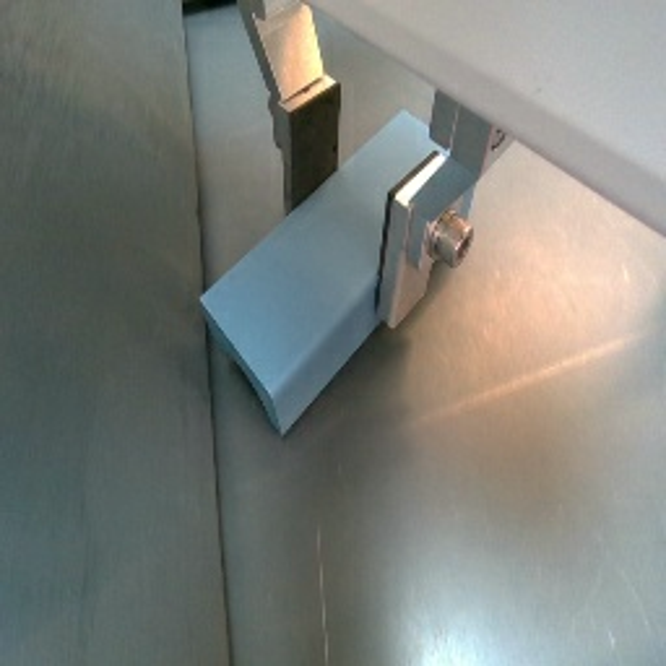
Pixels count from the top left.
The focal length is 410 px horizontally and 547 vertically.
Is the point at x=58, y=594 in excess of 200 mm from the lens? Write 1 for yes and 0 for no.
0
Is the point at x=425, y=339 at less than 90 mm from the camera? Write 1 for yes and 0 for no.
0
Measured from the camera, is the point at x=287, y=615 farther than the point at x=532, y=409? Write 1 for yes and 0 for no.
0
